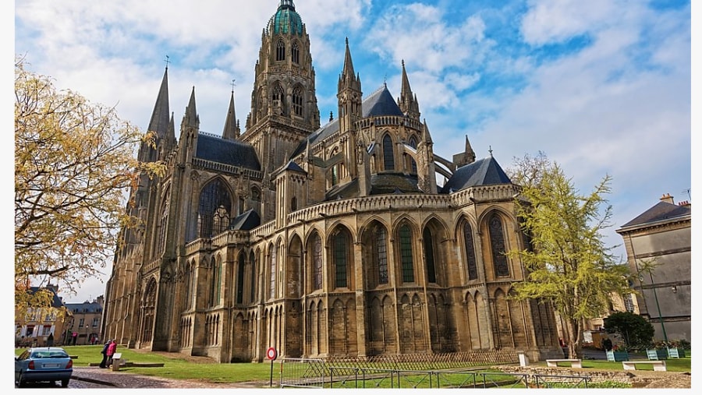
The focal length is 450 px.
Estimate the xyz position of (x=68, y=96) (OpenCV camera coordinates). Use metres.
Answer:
(-6.73, -2.41, 10.73)

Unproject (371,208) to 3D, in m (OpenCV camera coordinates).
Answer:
(1.23, 0.65, 26.77)

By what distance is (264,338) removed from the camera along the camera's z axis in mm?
29562

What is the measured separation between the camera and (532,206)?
25312mm

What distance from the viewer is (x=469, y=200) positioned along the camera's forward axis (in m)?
25.8

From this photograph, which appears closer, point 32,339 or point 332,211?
point 332,211

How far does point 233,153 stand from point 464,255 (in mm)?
30422

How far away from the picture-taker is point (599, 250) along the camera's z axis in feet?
67.1

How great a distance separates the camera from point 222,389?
12.2m

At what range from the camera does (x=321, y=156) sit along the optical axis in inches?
1590

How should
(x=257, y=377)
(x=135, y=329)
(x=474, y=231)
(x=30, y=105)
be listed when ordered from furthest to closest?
(x=135, y=329) > (x=474, y=231) > (x=257, y=377) > (x=30, y=105)

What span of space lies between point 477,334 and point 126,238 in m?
45.8

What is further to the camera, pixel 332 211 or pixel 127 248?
pixel 127 248

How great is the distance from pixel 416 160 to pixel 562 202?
1160 centimetres

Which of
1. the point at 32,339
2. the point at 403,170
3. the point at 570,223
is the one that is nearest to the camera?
the point at 570,223

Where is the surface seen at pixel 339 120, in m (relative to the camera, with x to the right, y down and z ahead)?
(-0.92, -6.28, 36.69)

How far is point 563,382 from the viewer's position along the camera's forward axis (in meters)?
13.9

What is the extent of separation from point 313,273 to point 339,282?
1.92 meters

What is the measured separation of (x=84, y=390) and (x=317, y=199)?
21856 millimetres

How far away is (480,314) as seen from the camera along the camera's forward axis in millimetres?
24125

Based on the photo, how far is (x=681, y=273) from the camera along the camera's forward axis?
34.6 meters

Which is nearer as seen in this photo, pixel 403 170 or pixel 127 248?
pixel 403 170

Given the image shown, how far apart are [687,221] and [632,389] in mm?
28289
